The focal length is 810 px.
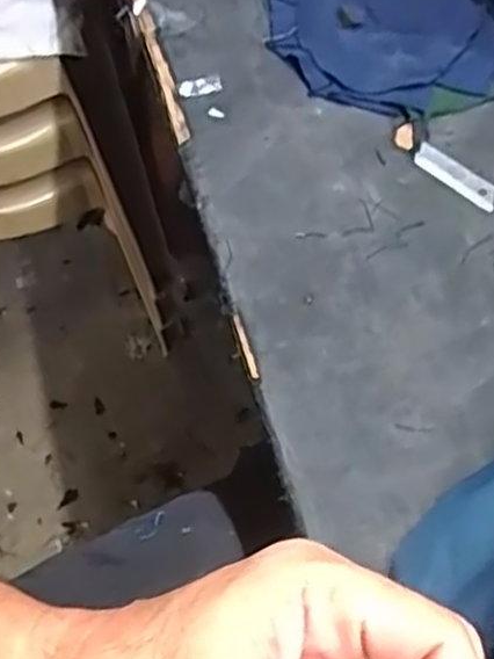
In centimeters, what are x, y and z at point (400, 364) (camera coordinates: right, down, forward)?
(8.5, 2.0, 45.0)

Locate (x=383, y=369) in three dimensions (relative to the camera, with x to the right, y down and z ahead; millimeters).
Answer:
(75, 23, 450)

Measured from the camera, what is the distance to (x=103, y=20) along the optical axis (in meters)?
0.855

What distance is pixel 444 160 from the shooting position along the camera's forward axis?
20.46 inches

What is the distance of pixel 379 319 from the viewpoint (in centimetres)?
46.4

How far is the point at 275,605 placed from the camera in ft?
0.719

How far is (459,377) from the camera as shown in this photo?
17.56 inches

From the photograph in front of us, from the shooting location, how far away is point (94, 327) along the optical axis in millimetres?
1410

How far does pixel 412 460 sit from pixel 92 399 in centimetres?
97.4

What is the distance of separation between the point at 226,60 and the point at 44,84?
37.0 centimetres

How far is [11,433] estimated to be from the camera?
4.260 feet

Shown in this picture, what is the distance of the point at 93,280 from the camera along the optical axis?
1.449 m

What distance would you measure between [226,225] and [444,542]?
225 millimetres

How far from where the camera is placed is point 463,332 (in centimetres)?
45.9

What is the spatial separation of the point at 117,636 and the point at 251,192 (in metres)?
0.333

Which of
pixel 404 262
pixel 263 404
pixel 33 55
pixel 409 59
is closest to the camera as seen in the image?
pixel 263 404

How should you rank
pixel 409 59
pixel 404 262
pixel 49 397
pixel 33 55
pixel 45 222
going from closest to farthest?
pixel 404 262 < pixel 409 59 < pixel 33 55 < pixel 45 222 < pixel 49 397

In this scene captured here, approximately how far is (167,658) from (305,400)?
237 mm

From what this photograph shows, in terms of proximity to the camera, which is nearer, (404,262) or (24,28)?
(404,262)

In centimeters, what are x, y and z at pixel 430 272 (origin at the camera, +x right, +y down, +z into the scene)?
(10.6, -3.2, 47.9)

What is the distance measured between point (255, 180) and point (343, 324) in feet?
0.369

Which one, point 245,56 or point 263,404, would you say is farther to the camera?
point 245,56

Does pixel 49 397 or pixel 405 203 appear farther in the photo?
pixel 49 397
